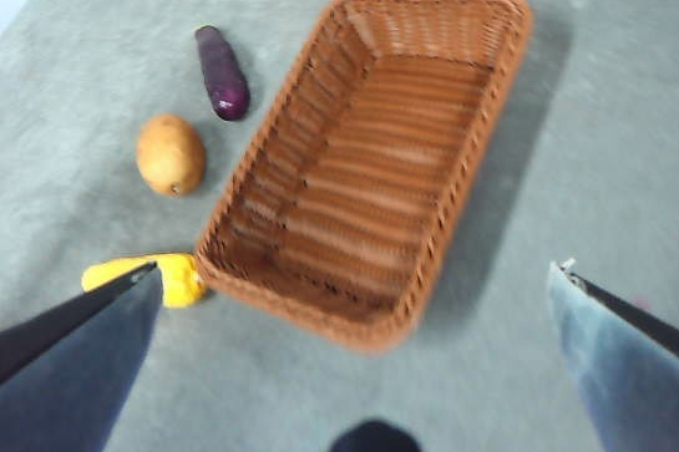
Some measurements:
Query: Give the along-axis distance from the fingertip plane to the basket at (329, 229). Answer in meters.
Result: 0.290 meters or so.
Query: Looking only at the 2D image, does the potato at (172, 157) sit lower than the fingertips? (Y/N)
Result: N.
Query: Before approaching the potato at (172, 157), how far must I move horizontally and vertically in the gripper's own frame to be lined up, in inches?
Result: Move the gripper 6.9 inches left and 3.9 inches down.
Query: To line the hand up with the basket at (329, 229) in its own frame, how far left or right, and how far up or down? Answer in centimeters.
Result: Move 3.1 centimeters left and 13.8 centimeters down.
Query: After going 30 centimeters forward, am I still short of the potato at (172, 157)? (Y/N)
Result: Y.
